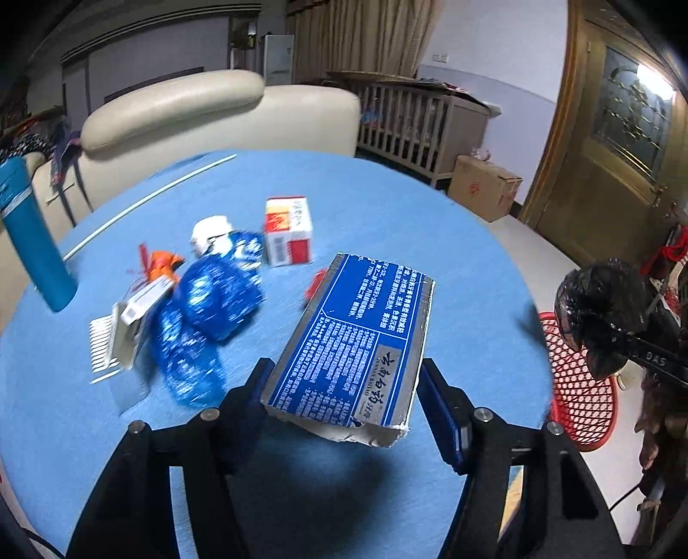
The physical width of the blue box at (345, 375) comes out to 5 cm.
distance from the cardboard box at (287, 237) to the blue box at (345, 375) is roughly 20 cm
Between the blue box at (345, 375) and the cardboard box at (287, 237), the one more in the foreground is the blue box.
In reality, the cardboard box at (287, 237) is 5 cm wide.
